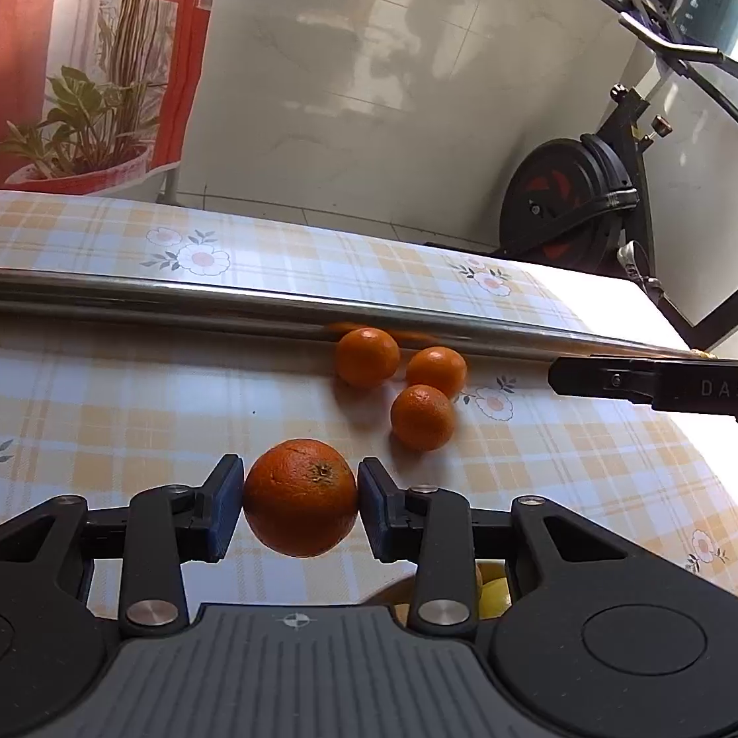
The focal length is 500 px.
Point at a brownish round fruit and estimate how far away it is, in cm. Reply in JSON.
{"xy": [301, 495], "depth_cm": 13.0}
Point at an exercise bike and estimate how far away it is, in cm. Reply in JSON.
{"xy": [576, 196], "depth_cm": 110.7}
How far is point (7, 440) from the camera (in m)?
0.210
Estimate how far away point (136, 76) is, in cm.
83.2
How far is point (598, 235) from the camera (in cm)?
104.1
